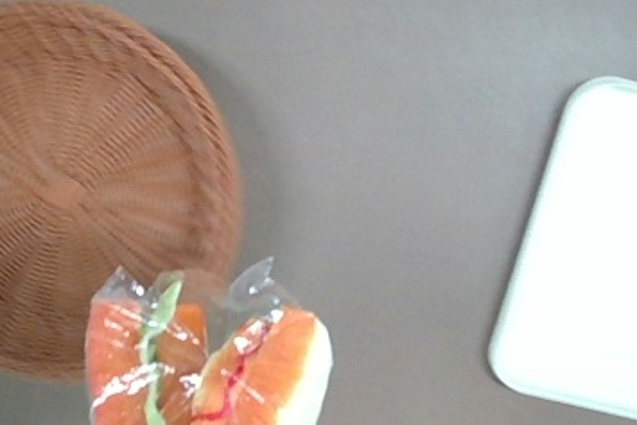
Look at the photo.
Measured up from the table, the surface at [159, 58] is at 4.9 cm.
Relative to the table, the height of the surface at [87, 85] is 1.5 cm.
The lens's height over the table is 57.6 cm.
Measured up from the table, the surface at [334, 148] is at 0.0 cm.
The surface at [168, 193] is 1.6 cm above the table.
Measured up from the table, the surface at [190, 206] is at 1.8 cm.
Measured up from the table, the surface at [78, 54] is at 2.3 cm.
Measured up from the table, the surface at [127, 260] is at 1.6 cm.
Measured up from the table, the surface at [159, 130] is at 1.6 cm.
